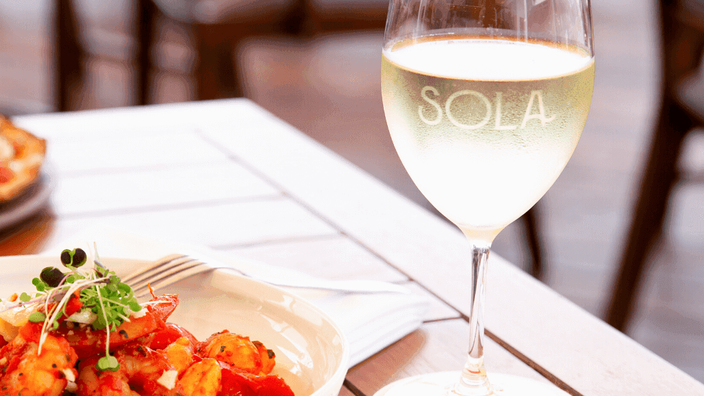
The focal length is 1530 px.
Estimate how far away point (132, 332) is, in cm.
53.9
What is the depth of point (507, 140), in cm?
57.0
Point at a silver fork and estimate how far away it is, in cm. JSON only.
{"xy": [206, 264], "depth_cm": 66.0}
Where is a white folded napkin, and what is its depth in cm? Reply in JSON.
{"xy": [341, 307], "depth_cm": 69.5}
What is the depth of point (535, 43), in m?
0.559
